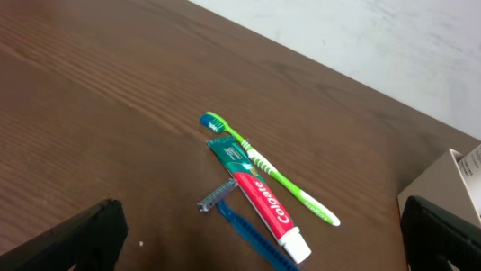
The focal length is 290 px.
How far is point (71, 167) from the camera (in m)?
0.240
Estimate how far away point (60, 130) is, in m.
0.262
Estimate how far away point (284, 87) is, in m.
0.471
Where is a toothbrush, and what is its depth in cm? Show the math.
Location: (211, 119)
Endpoints: (204, 114), (339, 222)
Size in the image = √((339 − 204)² + (222 − 114)²) = 173 px
True size ≈ 18.4 cm
Depth = focal length × true size / size in the image = 290 × 18.4 / 173 = 30.8 cm
